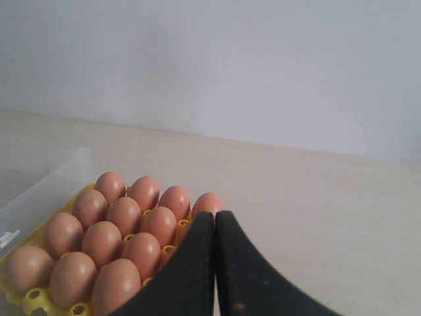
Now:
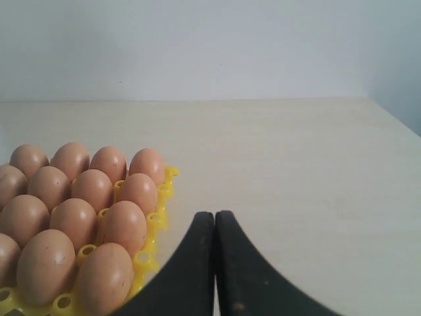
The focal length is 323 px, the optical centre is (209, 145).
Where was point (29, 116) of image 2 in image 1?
[111, 138]
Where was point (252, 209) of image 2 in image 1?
[301, 268]
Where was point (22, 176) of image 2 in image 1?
[104, 201]
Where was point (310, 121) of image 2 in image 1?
[373, 183]
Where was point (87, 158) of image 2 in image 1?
[157, 193]
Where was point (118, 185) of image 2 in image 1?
[181, 223]
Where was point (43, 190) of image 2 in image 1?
[120, 218]
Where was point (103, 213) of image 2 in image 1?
[166, 250]
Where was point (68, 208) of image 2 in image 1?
[139, 241]
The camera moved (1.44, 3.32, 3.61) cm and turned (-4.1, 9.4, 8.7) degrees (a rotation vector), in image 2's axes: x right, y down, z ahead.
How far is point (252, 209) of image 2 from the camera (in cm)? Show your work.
Same point in image 1: (301, 268)
Lens distortion: small
Without the rotation = (301, 268) rotated by (4.1, -9.4, -8.7) degrees = (259, 228)
Parallax in y = 228 - 209 = 19 px
Pixels from centre = 228 - 145 = 83 px
Depth = (focal length × move down - pixels from centre × move ahead) / parallax = (323 × 3.32 - 83 × 3.61) / 19 = (1072.36 - 299.63) / 19 = 772.73 / 19 = 40.7 cm
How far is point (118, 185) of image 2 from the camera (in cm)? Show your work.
Same point in image 1: (181, 223)
Lens distortion: small
Without the rotation = (181, 223) rotated by (4.1, -9.4, -8.7) degrees = (138, 208)
Parallax in y = 208 - 185 = 23 px
Pixels from centre = 208 - 145 = 63 px
Depth = (focal length × move down - pixels from centre × move ahead) / parallax = (323 × 3.32 - 63 × 3.61) / 23 = (1072.36 - 227.43) / 23 = 844.93 / 23 = 36.7 cm
